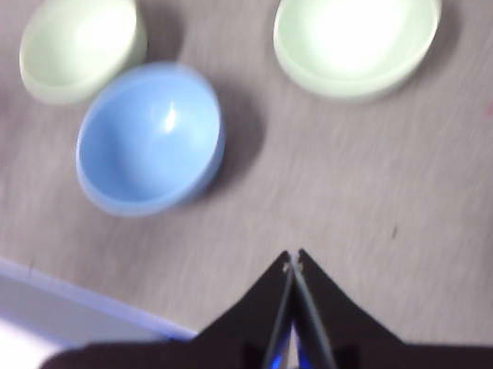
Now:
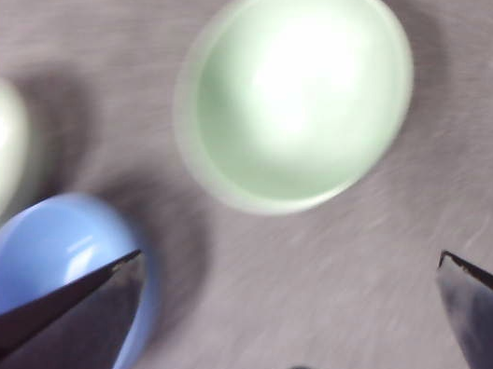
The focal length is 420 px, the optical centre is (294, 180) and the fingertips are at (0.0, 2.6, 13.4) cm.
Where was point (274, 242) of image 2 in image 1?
[317, 131]
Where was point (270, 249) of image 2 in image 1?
[313, 135]
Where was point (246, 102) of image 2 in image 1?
[310, 35]
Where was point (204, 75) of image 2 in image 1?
[287, 10]
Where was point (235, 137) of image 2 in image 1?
[300, 49]
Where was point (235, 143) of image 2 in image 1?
[300, 52]
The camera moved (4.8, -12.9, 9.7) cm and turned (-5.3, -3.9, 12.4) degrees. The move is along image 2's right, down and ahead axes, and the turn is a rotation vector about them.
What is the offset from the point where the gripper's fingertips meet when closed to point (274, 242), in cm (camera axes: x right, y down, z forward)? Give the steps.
Match in image 1: (317, 131)
Lens distortion: small
Corrected for the turn = (317, 131) rotated by (5.3, 3.9, -12.4) degrees = (331, 84)
Shift in y = 84 - 242 = -158 px
Pixels from centre = 84 - 180 = -96 px
Depth = (focal length * move down - pixels from centre * move ahead) / shift = (420 * (-12.9) - (-96) * 9.7) / (-158) = (-5418 - (-931.2)) / (-158) = -4486.8 / (-158) = 28.4 cm
Right of the camera = (x - centre x) * depth / focal length = (274 - 294) * 28.4 / 420 = -1.4 cm
Down from the camera = (y - centre y) * depth / focal length = (242 - 180) * 28.4 / 420 = 4.2 cm
From the fingertips = (right, down, depth) - fingertips = (-1.4, 4.2, 28.4) - (0.0, 2.6, 13.4) = (-1.4, 1.6, 15.0) cm
Between the fingers? no
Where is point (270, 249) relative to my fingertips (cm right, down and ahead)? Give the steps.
Match in image 1: (313, 135)
Lens distortion: small
Corrected for the turn = (313, 135) rotated by (5.3, 3.9, -12.4) degrees = (327, 89)
Shift in y = 89 - 249 = -160 px
Pixels from centre = 89 - 180 = -91 px
Depth = (focal length * move down - pixels from centre * move ahead) / shift = (420 * (-12.9) - (-91) * 9.7) / (-160) = (-5418 - (-882.7)) / (-160) = -4535.3 / (-160) = 28.3 cm
Right of the camera = (x - centre x) * depth / focal length = (270 - 294) * 28.3 / 420 = -1.6 cm
Down from the camera = (y - centre y) * depth / focal length = (249 - 180) * 28.3 / 420 = 4.6 cm
From the fingertips = (right, down, depth) - fingertips = (-1.6, 4.6, 28.3) - (0.0, 2.6, 13.4) = (-1.6, 2.0, 14.9) cm
Between the fingers? no
